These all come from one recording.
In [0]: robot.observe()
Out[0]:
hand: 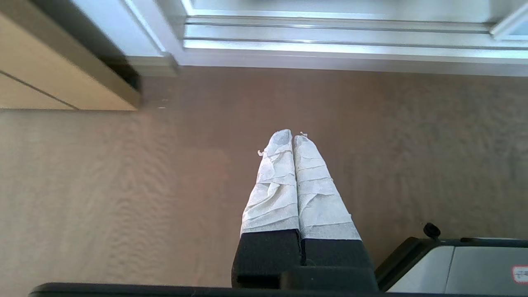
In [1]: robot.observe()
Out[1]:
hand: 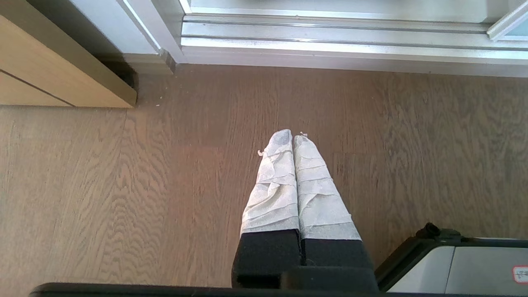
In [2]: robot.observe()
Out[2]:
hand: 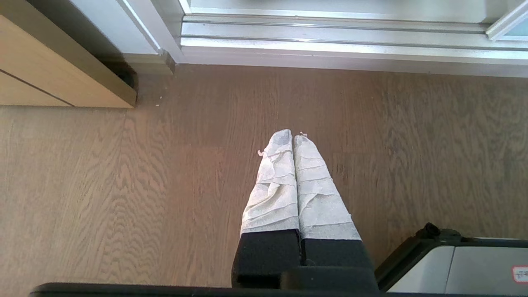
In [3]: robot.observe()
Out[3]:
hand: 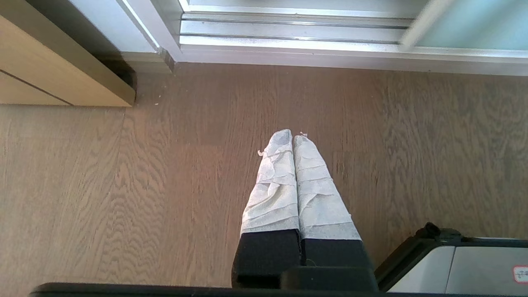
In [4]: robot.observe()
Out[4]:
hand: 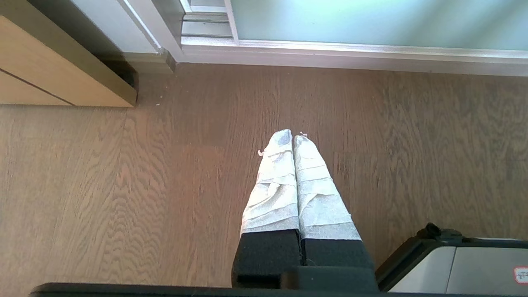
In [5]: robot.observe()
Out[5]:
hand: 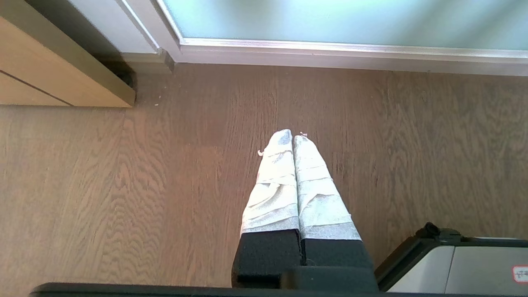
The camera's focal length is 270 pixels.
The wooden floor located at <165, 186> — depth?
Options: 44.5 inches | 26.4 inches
26.4 inches
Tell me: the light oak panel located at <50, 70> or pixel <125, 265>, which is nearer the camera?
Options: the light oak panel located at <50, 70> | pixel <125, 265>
the light oak panel located at <50, 70>
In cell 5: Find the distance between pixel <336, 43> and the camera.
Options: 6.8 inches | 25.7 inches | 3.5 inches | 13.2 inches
25.7 inches
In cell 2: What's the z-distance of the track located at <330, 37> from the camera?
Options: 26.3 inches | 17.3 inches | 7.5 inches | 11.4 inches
26.3 inches
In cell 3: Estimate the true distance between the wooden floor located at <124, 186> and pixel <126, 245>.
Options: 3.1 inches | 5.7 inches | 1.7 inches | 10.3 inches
5.7 inches
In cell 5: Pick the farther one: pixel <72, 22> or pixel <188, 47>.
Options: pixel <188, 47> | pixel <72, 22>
pixel <188, 47>
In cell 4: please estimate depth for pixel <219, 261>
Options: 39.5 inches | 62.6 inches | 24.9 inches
24.9 inches
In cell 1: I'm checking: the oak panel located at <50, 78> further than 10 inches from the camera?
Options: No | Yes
Yes
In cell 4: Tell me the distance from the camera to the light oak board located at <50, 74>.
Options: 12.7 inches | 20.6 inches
20.6 inches
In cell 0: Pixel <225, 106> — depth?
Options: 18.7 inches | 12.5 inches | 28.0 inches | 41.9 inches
28.0 inches
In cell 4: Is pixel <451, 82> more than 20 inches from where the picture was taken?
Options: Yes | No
Yes
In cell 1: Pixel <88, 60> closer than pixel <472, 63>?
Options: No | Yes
Yes
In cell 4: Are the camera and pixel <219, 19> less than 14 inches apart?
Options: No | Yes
No
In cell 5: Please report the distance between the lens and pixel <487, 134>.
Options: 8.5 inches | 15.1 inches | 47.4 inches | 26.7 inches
26.7 inches
